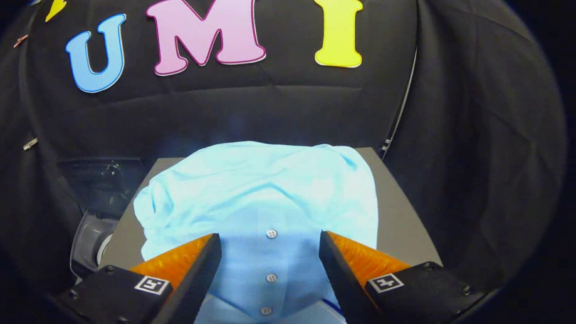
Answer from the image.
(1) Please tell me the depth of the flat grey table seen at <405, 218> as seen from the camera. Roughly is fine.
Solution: 20 centimeters
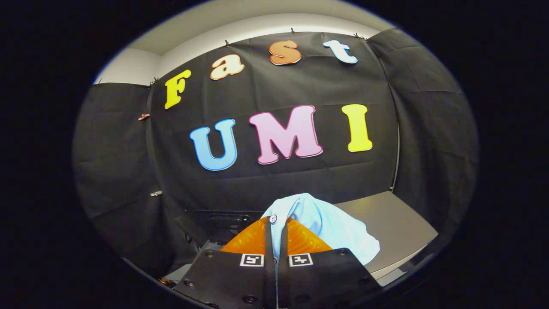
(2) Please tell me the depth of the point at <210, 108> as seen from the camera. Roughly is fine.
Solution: 76 centimeters
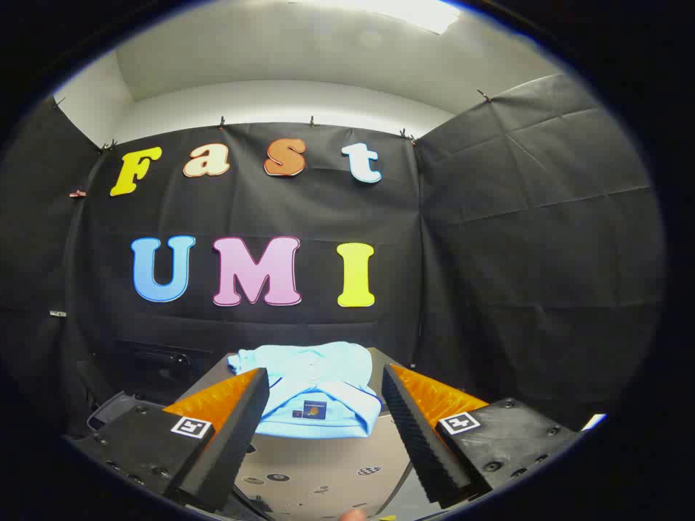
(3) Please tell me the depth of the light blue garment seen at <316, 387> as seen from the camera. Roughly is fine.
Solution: 29 centimeters
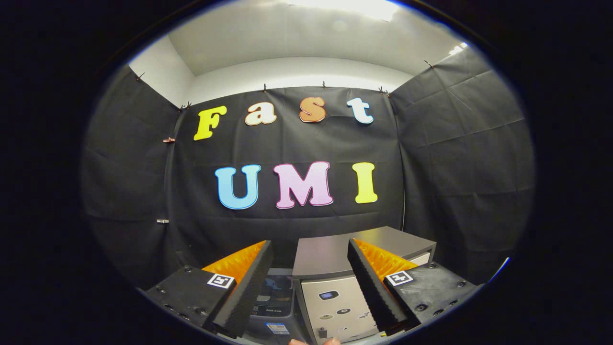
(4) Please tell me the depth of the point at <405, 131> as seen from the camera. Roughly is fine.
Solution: 103 centimeters
